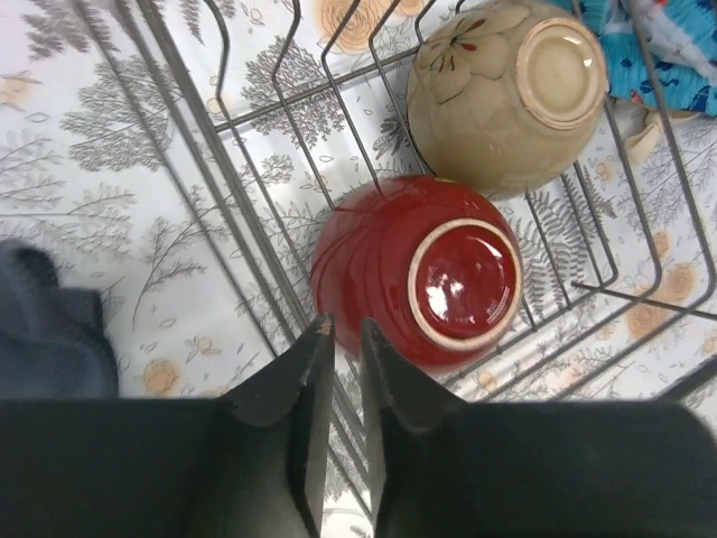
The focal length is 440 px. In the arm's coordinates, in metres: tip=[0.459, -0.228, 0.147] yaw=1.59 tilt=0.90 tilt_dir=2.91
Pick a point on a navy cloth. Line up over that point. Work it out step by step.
Navy cloth: at (56, 350)
Where the gripper would land: (289, 300)
Error right in the image: about -0.118 m
Error up in the image: about -0.022 m
Image right, in the arm's axes = (cos(yaw), sin(yaw)) = (cos(1.59), sin(1.59)) = (-0.019, 1.000)
Image up, in the arm's axes = (-sin(yaw), cos(yaw)) = (-1.000, -0.019)
Move = error right * image right + error up * image up = -0.118 * (-0.019, 1.000) + (-0.022) * (-1.000, -0.019) = (0.024, -0.118) m
Target = tip + move = (0.459, -0.228) + (0.024, -0.118) = (0.483, -0.346) m
Distance to move = sqrt(0.024^2 + (-0.118)^2) = 0.120 m
Lined up before the move (within 0.02 m)? 0.120 >= 0.02, so no
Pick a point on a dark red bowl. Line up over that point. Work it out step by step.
Dark red bowl: at (417, 254)
Where the gripper would land: (289, 300)
Error right in the image: about 0.040 m
Error up in the image: about 0.025 m
Image right, in the arm's axes = (cos(yaw), sin(yaw)) = (cos(1.59), sin(1.59)) = (-0.019, 1.000)
Image up, in the arm's axes = (-sin(yaw), cos(yaw)) = (-1.000, -0.019)
Move = error right * image right + error up * image up = 0.040 * (-0.019, 1.000) + 0.025 * (-1.000, -0.019) = (-0.026, 0.040) m
Target = tip + move = (0.459, -0.228) + (-0.026, 0.040) = (0.433, -0.188) m
Distance to move = sqrt((-0.026)^2 + 0.040^2) = 0.048 m
Lined up before the move (within 0.02 m)? 0.048 >= 0.02, so no
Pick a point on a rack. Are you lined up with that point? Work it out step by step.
Rack: at (584, 285)
Where the gripper would land: (289, 300)
Error right in the image: about 0.221 m
Error up in the image: about 0.008 m
Image right, in the arm's axes = (cos(yaw), sin(yaw)) = (cos(1.59), sin(1.59)) = (-0.019, 1.000)
Image up, in the arm's axes = (-sin(yaw), cos(yaw)) = (-1.000, -0.019)
Move = error right * image right + error up * image up = 0.221 * (-0.019, 1.000) + 0.008 * (-1.000, -0.019) = (-0.012, 0.221) m
Target = tip + move = (0.459, -0.228) + (-0.012, 0.221) = (0.447, -0.007) m
Distance to move = sqrt((-0.012)^2 + 0.221^2) = 0.221 m
Lined up (within 0.02 m)? 0.221 >= 0.02, so no
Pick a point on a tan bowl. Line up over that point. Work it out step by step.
Tan bowl: at (509, 79)
Where the gripper would land: (289, 300)
Error right in the image: about 0.090 m
Error up in the image: about 0.109 m
Image right, in the arm's axes = (cos(yaw), sin(yaw)) = (cos(1.59), sin(1.59)) = (-0.019, 1.000)
Image up, in the arm's axes = (-sin(yaw), cos(yaw)) = (-1.000, -0.019)
Move = error right * image right + error up * image up = 0.090 * (-0.019, 1.000) + 0.109 * (-1.000, -0.019) = (-0.111, 0.088) m
Target = tip + move = (0.459, -0.228) + (-0.111, 0.088) = (0.348, -0.140) m
Distance to move = sqrt((-0.111)^2 + 0.088^2) = 0.142 m
Lined up before the move (within 0.02 m)? 0.142 >= 0.02, so no
